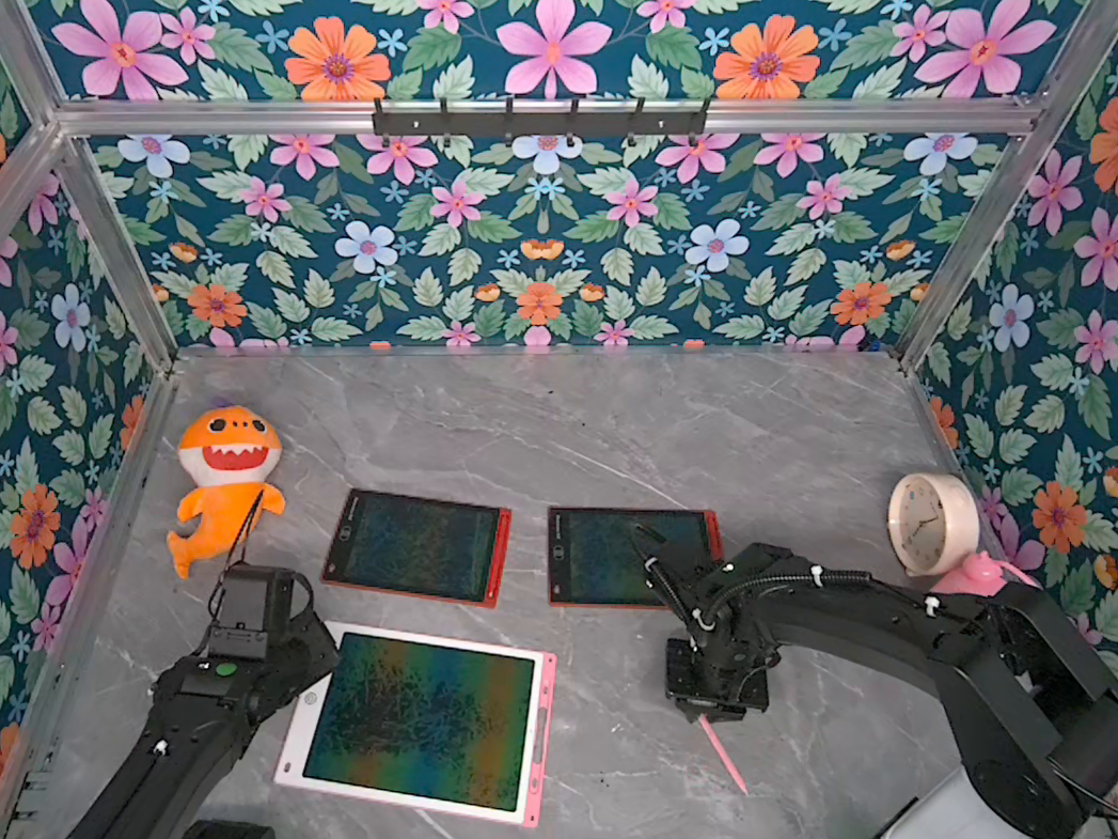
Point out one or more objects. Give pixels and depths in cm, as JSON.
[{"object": "pink white writing tablet", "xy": [458, 725], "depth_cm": 86.6}]
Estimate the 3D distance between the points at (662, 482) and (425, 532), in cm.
33.1
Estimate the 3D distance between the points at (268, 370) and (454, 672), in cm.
57.1
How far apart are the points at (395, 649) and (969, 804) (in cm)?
59.2
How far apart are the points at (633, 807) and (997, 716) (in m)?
0.457
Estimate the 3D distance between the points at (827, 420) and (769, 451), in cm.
11.2
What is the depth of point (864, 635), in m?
0.545
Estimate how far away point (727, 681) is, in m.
0.764
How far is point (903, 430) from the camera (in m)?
1.131
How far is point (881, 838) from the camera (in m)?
0.653
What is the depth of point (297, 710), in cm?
87.5
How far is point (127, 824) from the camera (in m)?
0.480
